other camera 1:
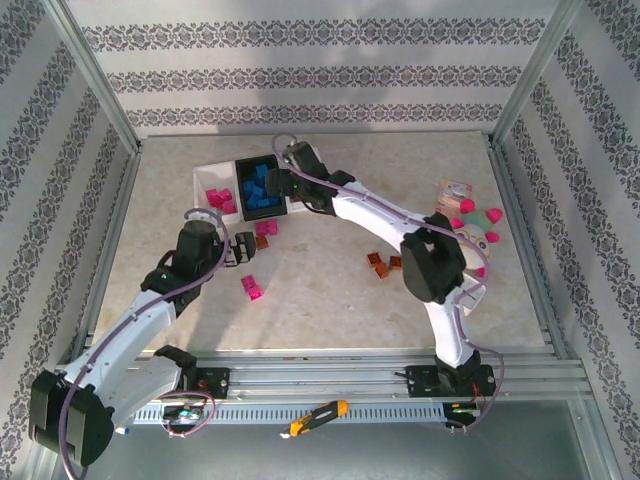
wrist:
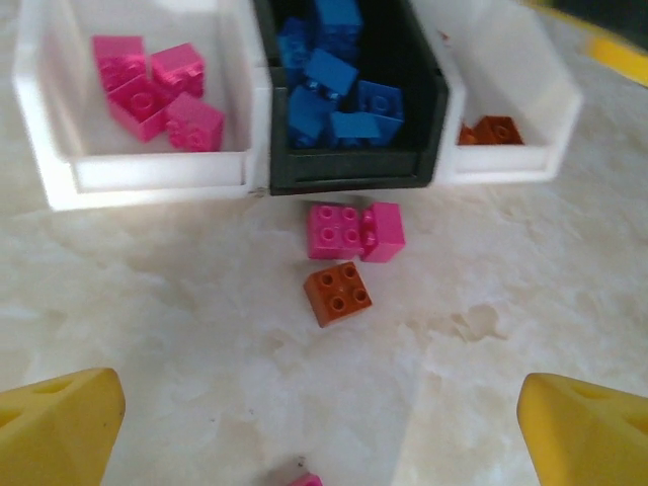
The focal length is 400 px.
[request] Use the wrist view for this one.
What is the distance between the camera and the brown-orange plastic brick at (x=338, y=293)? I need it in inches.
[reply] 9.6 inches
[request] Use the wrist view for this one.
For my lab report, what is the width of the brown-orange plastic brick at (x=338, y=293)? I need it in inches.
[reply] 1.4 inches
